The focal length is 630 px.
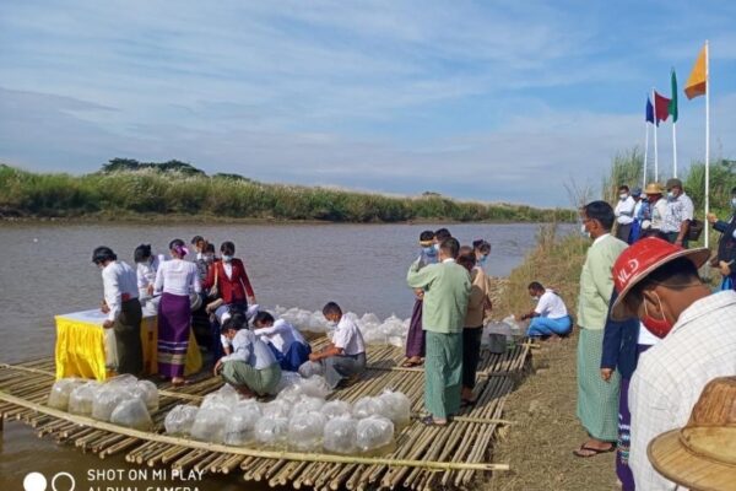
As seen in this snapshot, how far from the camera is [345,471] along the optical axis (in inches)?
170

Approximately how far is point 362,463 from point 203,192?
26763mm

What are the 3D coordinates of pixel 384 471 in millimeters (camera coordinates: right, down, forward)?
(114, 1562, 4352)

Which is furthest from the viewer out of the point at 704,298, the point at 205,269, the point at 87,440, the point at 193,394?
the point at 205,269

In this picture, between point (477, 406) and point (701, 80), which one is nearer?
point (477, 406)

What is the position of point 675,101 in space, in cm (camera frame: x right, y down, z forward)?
(617, -289, 1265)

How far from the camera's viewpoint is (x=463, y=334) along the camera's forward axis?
562 centimetres

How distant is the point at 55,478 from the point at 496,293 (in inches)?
380

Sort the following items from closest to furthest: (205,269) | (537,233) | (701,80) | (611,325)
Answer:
(611,325)
(205,269)
(701,80)
(537,233)

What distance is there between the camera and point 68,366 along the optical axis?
6223mm

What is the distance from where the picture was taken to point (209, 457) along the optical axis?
4699 mm

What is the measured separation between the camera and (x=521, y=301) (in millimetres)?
10984

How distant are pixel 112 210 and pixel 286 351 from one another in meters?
22.7

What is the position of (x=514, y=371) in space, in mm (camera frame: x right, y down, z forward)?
(1561, 1339, 6715)

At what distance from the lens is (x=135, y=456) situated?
474 cm

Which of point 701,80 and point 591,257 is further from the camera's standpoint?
point 701,80

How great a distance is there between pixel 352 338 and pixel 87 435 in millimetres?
2579

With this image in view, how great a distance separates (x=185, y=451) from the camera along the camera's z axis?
4.78 meters

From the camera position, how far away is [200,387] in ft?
20.7

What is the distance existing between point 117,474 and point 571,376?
4263 mm

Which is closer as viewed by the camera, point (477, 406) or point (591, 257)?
point (591, 257)

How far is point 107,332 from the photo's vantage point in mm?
6004

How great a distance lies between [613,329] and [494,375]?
3045mm
